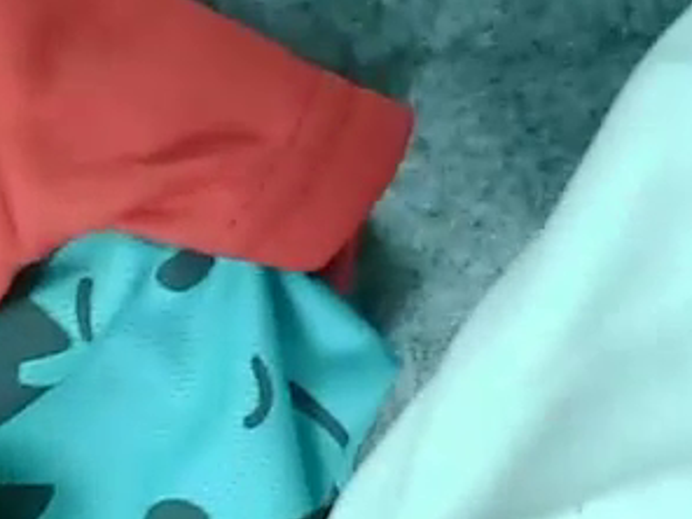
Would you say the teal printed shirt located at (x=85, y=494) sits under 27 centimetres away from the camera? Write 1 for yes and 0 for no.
1
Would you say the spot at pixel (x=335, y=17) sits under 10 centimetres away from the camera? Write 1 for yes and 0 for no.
0
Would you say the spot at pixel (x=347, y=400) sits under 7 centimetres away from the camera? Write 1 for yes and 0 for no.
0
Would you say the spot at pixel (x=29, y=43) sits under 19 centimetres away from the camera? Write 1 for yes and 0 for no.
1
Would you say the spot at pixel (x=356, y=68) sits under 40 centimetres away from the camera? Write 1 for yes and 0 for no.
1
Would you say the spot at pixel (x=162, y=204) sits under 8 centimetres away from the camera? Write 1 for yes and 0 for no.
0
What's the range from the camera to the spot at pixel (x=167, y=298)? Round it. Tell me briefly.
Maybe 15 centimetres.
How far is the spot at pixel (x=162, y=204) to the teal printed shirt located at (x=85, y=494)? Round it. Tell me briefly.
Roughly 5 centimetres.
